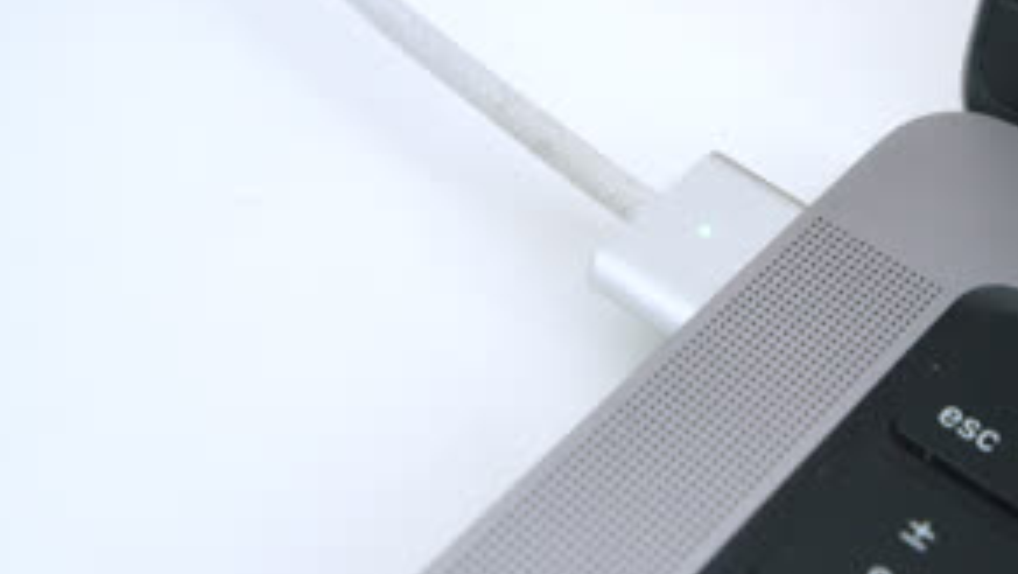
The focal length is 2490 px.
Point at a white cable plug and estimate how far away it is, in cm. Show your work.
Location: (690, 243)
Opposite edges: (613, 299), (774, 187)
Apparent size = √((774 − 613)² + (299 − 187)²) = 196 px
Physical size ≈ 1.6 cm
Distance from the camera = focal length × physical size ÷ apparent size = 2490 × 1.6 ÷ 196 = 20.3 cm
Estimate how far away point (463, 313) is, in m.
0.208
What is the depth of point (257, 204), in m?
0.215
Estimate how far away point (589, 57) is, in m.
0.233
